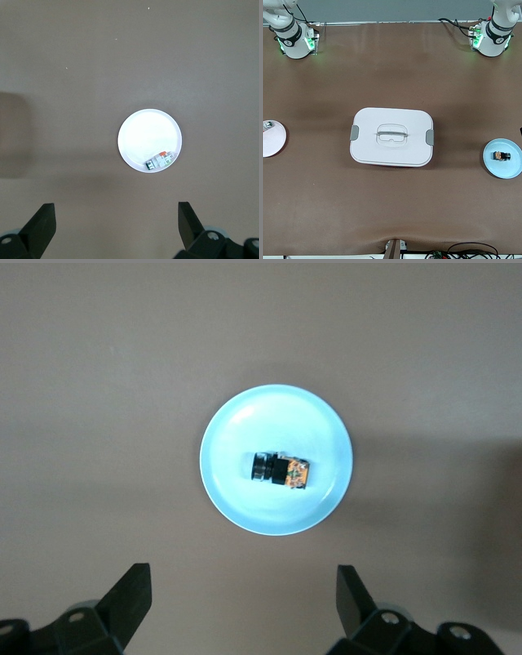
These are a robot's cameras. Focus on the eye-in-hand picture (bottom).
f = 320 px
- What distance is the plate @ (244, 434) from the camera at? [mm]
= 393
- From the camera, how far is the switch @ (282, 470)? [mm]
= 376
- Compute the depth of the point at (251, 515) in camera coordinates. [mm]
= 409
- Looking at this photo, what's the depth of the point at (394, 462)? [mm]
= 398
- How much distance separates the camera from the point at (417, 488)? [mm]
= 402
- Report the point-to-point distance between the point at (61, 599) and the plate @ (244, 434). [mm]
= 356
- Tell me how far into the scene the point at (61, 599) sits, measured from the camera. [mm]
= 448
